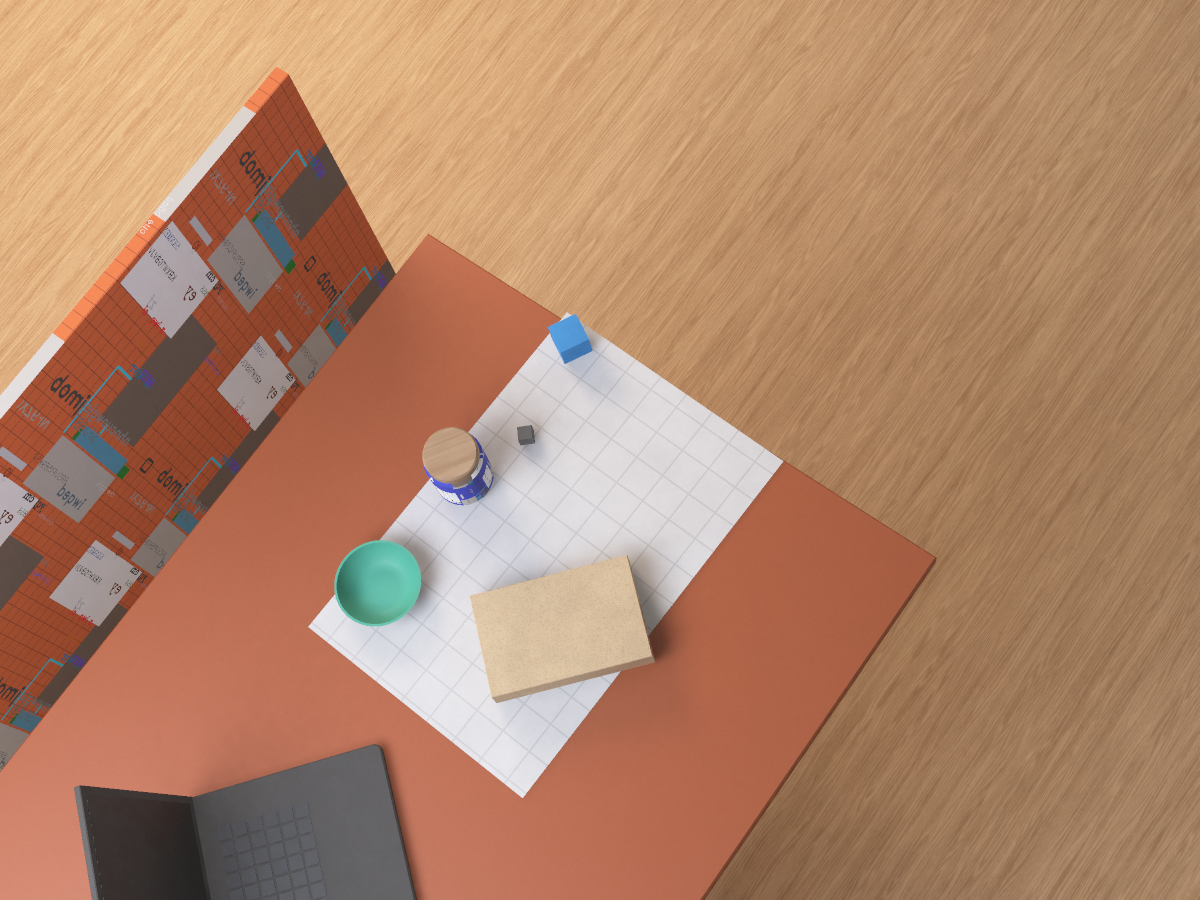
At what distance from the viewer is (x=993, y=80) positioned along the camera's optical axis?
3.095 metres

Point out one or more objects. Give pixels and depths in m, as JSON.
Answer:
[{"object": "box", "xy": [561, 629], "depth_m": 2.038}, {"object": "block", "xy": [570, 338], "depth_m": 2.154}]

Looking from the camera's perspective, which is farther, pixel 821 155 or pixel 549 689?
pixel 821 155

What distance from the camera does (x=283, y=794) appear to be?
2.038 m

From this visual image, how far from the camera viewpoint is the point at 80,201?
3.228m

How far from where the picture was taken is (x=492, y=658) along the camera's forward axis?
80.16 inches

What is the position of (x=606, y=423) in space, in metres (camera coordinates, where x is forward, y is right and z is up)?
(2.154, 0.008, 0.033)

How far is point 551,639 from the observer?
6.678 feet

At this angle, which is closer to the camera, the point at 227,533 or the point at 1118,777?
the point at 227,533

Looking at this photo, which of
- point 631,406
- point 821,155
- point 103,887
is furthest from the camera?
point 821,155

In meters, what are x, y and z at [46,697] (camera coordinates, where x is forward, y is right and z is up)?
(2.448, -0.784, -0.351)

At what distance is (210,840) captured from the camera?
203.1 cm

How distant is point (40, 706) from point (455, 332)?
828mm

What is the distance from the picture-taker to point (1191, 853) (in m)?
2.635

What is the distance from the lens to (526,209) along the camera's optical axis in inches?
122.74

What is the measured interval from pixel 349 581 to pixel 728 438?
497 millimetres

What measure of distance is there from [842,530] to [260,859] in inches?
31.04

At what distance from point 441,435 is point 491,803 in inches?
17.24
